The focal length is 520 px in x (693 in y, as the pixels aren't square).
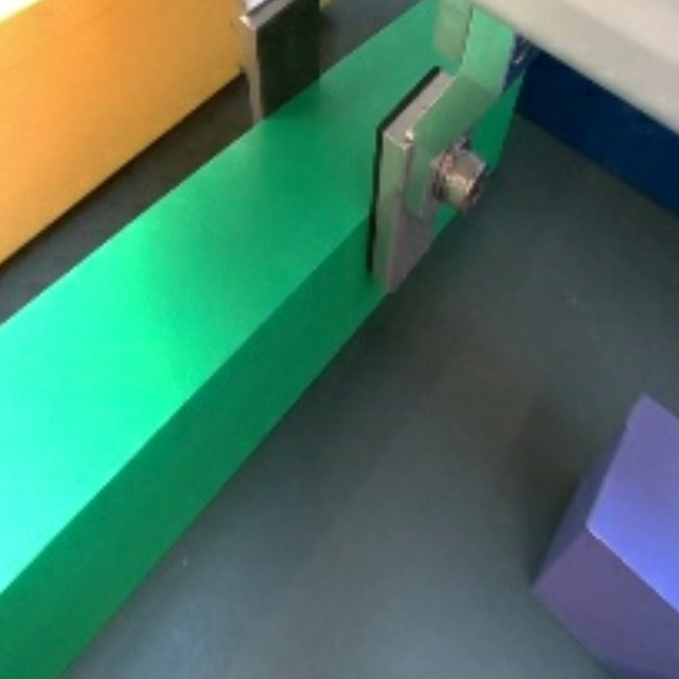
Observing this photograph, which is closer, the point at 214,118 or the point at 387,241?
the point at 387,241

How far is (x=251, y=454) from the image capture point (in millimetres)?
133

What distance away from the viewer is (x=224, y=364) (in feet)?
0.36

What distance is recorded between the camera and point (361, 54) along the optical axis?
169 mm

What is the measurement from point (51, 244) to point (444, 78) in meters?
0.12

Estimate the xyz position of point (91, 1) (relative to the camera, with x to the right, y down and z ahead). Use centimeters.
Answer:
(-7.0, -7.1, 13.8)

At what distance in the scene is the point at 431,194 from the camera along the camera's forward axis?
4.91 inches

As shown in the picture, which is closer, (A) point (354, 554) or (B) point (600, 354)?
(A) point (354, 554)

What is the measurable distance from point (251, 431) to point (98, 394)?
0.136 feet

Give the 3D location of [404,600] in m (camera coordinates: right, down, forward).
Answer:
(0.015, 0.045, 0.121)

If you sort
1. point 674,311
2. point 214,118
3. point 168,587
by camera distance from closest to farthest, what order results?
point 168,587, point 674,311, point 214,118

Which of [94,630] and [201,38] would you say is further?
[201,38]

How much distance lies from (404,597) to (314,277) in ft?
0.20

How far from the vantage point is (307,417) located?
0.458 feet

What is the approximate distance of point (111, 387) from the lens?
103 millimetres

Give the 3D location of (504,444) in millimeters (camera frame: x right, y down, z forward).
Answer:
(44, 21, 141)

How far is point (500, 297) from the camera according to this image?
0.539 feet

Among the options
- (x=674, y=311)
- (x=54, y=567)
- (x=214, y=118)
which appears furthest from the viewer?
(x=214, y=118)

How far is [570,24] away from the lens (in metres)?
0.06

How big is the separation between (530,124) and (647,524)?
0.455ft

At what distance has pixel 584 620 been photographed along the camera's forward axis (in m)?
0.12

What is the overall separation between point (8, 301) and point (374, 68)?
0.12 m

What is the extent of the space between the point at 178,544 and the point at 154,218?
6.0cm
